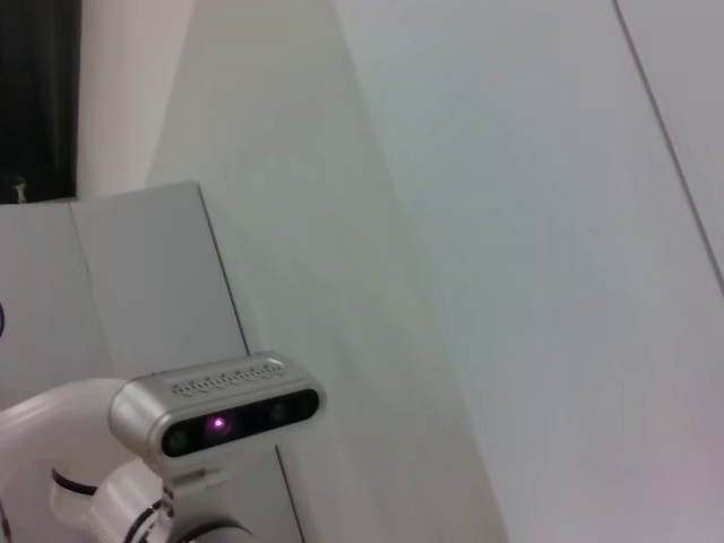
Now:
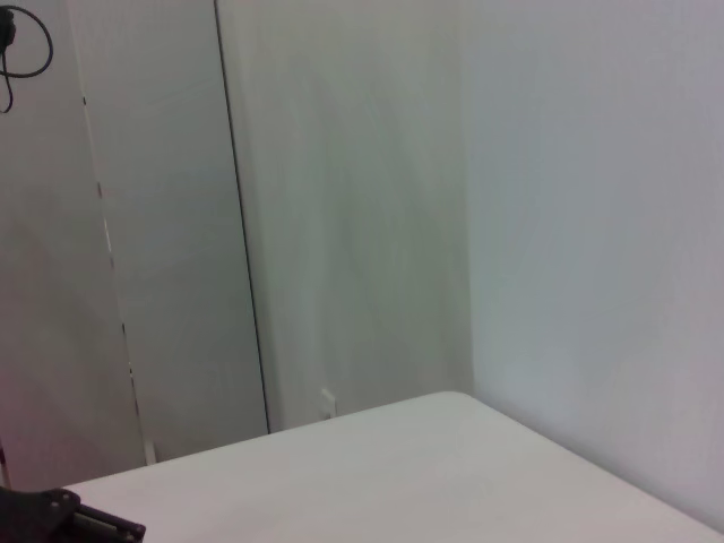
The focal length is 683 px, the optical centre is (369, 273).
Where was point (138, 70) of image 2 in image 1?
[171, 359]
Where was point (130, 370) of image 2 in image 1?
out of view
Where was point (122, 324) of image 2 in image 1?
out of view
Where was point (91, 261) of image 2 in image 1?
out of view
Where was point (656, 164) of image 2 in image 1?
[601, 339]
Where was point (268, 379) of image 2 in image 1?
out of view
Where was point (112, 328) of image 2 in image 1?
out of view
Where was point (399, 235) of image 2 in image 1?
[427, 454]
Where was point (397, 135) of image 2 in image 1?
[402, 362]
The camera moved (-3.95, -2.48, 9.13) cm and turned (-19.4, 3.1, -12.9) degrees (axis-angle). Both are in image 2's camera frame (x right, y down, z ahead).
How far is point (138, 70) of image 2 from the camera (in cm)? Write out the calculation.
In image 1: (171, 359)
Lens distortion: small
With the camera's turn undone = (171, 359) rotated by (19.4, -3.1, 12.9) degrees = (136, 73)
Shift in y = 73 - 70 = 3 px, too small to triangulate
Depth ≈ 156.0 cm
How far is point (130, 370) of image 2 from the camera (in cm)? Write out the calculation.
In image 1: out of view, so can't triangulate
Depth ≈ 165.3 cm
